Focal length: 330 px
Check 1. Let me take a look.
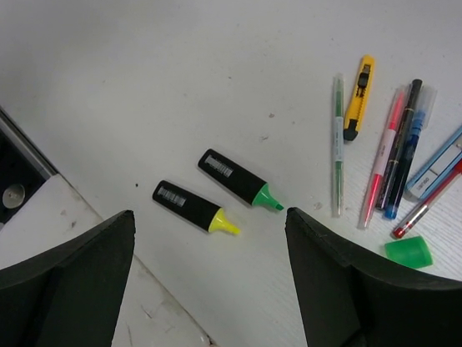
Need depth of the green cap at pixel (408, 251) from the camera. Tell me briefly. 11.3 in.
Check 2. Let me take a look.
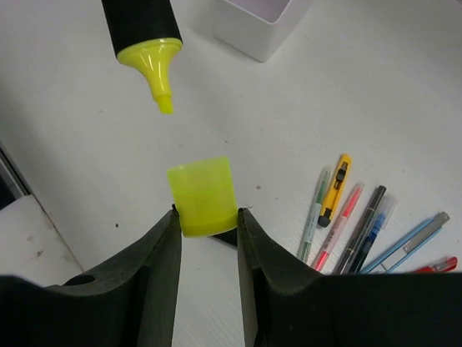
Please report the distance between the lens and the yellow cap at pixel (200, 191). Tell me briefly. Somewhere near 5.6 in.
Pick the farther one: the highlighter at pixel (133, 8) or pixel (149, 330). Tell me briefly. The highlighter at pixel (133, 8), I'd say.
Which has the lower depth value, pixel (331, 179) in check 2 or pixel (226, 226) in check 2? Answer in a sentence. The closer one is pixel (226, 226) in check 2.
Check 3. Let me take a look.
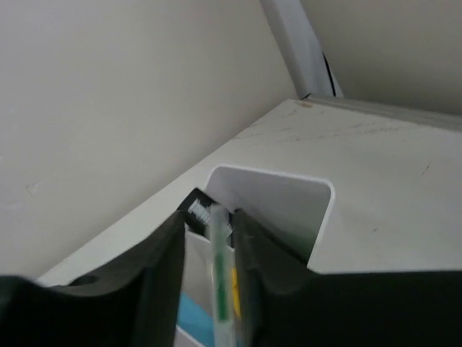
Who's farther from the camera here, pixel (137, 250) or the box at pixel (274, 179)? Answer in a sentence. The box at pixel (274, 179) is the farther one.
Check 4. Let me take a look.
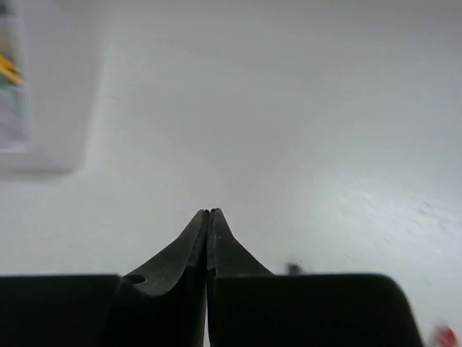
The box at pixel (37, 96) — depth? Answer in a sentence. It's about 11.1 in away.
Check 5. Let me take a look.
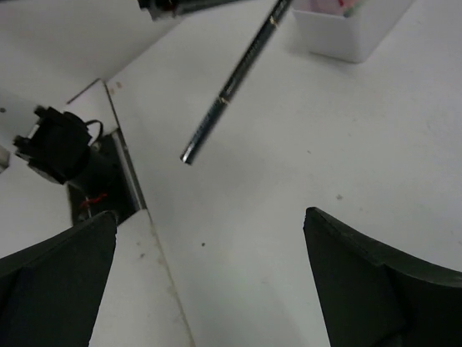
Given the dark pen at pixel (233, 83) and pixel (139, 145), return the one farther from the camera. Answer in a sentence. It would be pixel (139, 145).
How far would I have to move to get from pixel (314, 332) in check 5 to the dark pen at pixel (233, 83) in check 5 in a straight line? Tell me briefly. Estimated: 8.8 in.
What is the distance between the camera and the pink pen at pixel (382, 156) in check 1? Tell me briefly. 12.5 in, roughly.
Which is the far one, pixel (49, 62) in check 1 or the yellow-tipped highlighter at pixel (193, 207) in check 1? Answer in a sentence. Pixel (49, 62) in check 1 is further.
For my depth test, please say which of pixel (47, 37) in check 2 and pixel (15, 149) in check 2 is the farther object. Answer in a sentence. I think pixel (47, 37) in check 2.
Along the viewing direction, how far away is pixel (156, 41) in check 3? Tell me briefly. 18.8 in, roughly.
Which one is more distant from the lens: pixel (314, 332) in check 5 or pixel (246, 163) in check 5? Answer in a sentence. Pixel (246, 163) in check 5 is further.
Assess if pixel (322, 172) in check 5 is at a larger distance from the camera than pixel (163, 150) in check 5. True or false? false
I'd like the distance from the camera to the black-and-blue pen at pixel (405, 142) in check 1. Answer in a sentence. Its depth is about 12.5 in.
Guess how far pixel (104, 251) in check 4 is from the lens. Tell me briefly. Close to 12.1 in.
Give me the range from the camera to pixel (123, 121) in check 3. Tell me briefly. Maybe 19.0 in.
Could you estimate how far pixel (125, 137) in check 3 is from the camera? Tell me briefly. 19.3 in or so.
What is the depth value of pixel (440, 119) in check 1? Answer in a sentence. Pixel (440, 119) in check 1 sits about 12.9 in away.
